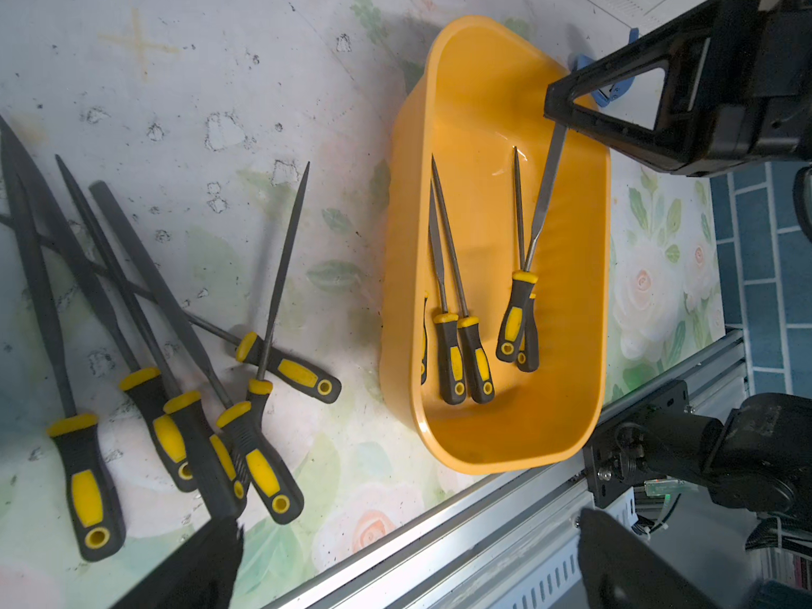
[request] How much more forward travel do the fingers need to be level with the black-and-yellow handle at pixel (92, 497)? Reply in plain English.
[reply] Depth-wise, along the approach, the black-and-yellow handle at pixel (92, 497) lies in front of the fingers by 4.2 centimetres.
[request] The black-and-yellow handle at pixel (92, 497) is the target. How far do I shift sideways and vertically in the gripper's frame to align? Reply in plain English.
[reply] In gripper coordinates, pointing the fingers straight at the black-and-yellow handle at pixel (92, 497) calls for a shift of 13.9 centimetres to the left and 5.1 centimetres down.
